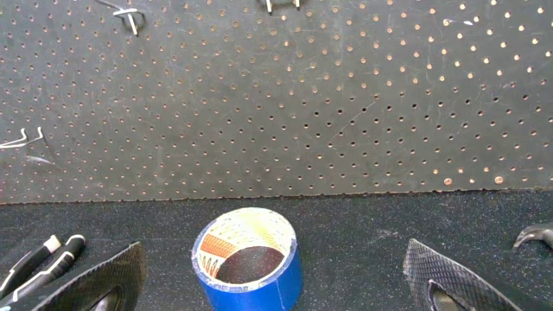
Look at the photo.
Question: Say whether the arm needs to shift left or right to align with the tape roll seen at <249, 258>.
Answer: Should be left.

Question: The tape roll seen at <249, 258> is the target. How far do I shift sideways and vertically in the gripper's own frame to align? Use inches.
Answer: Go 1 inch left and 6 inches down.

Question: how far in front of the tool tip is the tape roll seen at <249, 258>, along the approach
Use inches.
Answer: Approx. 5 inches.

